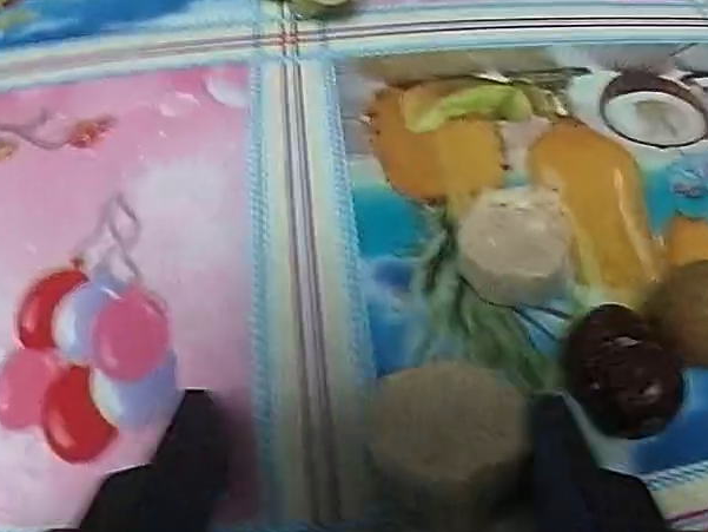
(1) Would the centre of the photo get closer to the paler cylinder seen at x=515, y=243 if the paler cylinder seen at x=515, y=243 were nudged slightly rightward?
(A) yes
(B) no
Solution: (B) no
(2) I want a half-size crop that includes the paler cylinder seen at x=515, y=243. Which half do I discard, left or right?
(A) right
(B) left
Solution: (B) left
